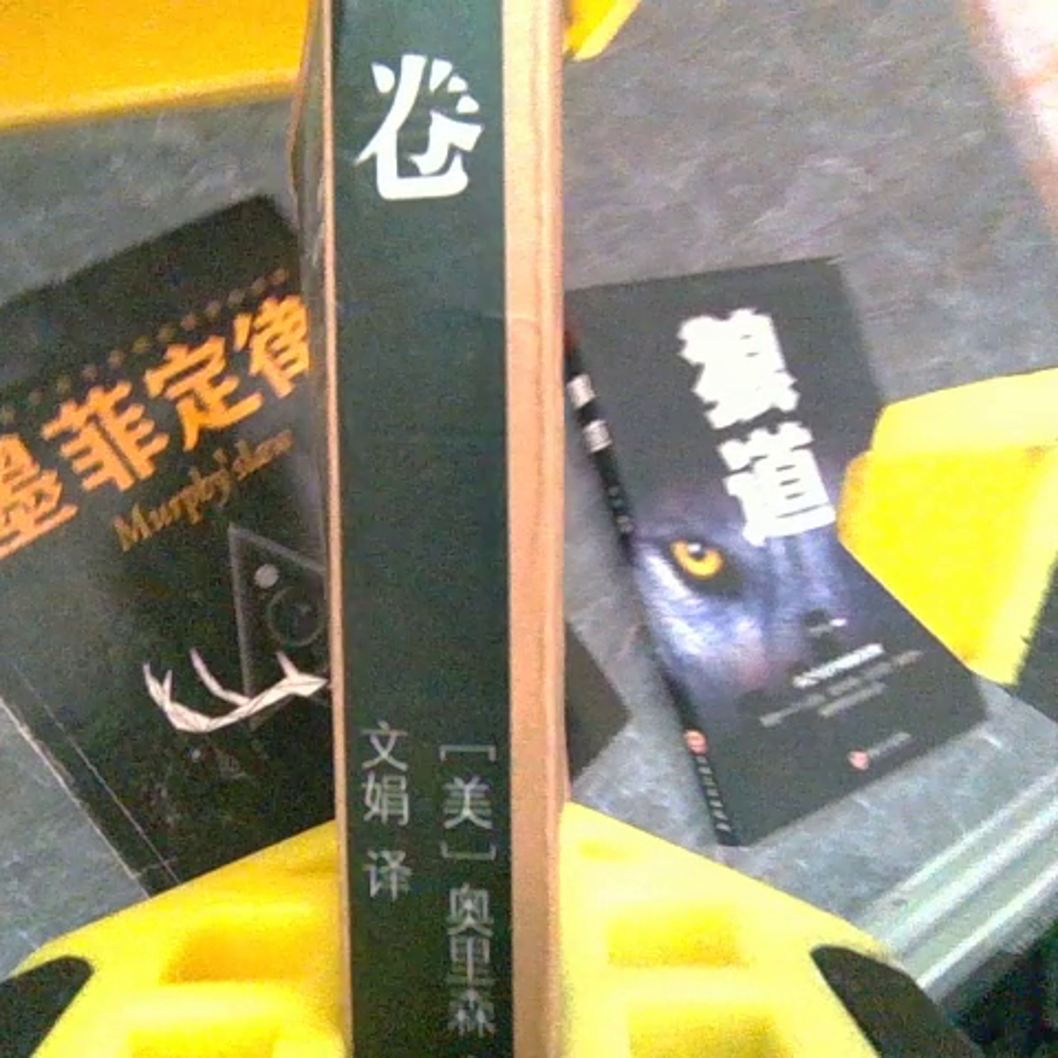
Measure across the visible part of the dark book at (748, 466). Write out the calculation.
Actual size: about 20.6 cm
Opposite edges: (686, 279), (856, 787)
Apparent size = sqrt((856 - 686)^2 + (787 - 279)^2) = 536 px
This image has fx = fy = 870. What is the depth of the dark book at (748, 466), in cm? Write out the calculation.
Distance from the camera = focal length * actual size / apparent size = 870 * 20.6 / 536 = 33.4 cm
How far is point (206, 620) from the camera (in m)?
0.24
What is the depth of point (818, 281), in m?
0.37
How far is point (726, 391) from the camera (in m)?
0.34
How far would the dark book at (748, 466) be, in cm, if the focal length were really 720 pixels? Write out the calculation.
Distance from the camera = focal length * actual size / apparent size = 720 * 20.6 / 536 = 27.7 cm
